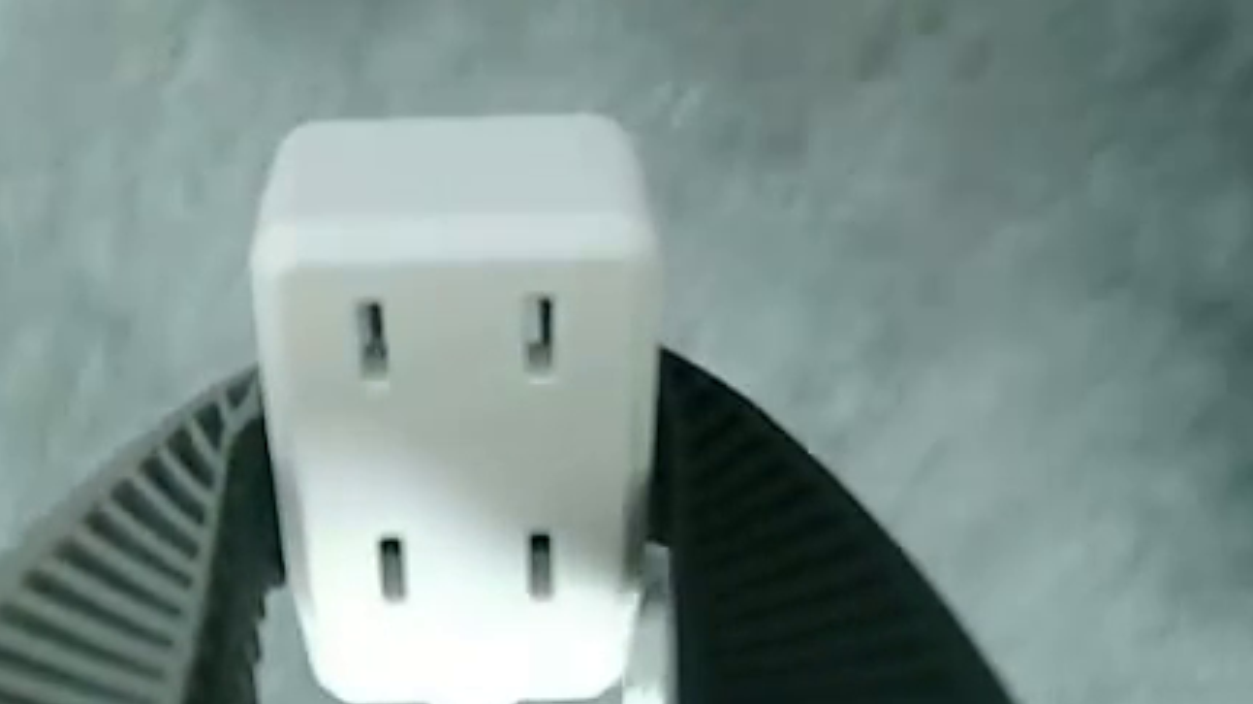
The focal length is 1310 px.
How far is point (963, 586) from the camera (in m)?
0.224
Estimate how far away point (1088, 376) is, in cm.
20.9
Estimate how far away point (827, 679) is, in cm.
8.3
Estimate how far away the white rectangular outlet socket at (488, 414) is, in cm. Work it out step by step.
Physical size ≈ 3.0 cm
Edge pixels: (268, 414), (652, 414)
Size in the image = 652 − 268 = 384 px
Distance = focal length × physical size ÷ size in the image = 1310 × 3.0 ÷ 384 = 10.2 cm
